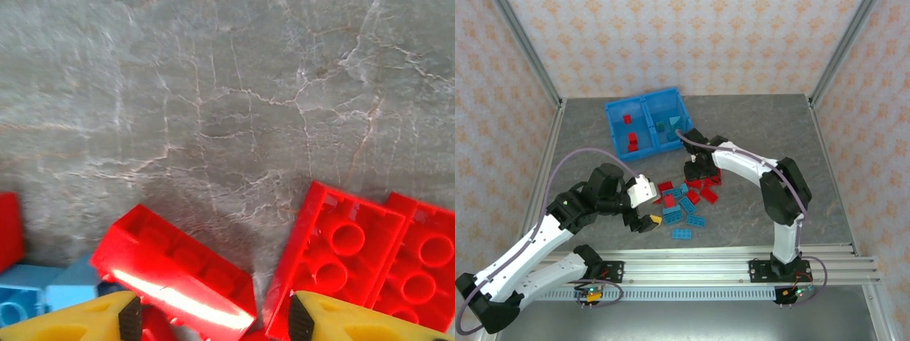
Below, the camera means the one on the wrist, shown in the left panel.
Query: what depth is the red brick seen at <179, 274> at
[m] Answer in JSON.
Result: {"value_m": 0.114}
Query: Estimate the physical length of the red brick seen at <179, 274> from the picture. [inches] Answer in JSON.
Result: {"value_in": 2.5}
